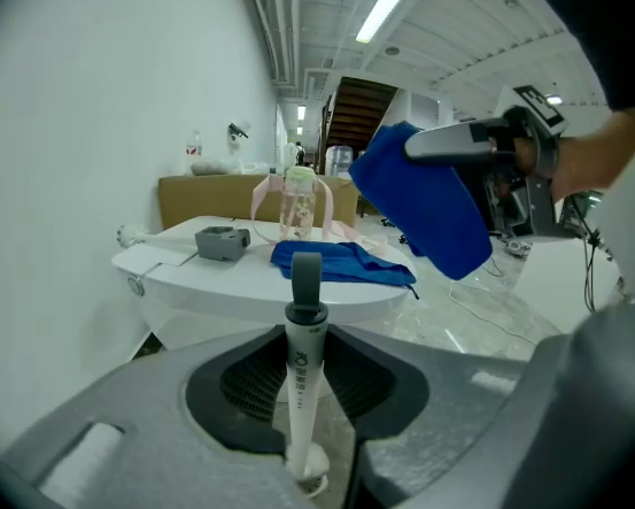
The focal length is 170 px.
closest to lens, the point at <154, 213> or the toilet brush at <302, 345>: the toilet brush at <302, 345>
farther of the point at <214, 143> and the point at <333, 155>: the point at <333, 155>
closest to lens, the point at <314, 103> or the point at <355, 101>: the point at <355, 101>
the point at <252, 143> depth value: 1.80m
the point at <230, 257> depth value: 0.31m
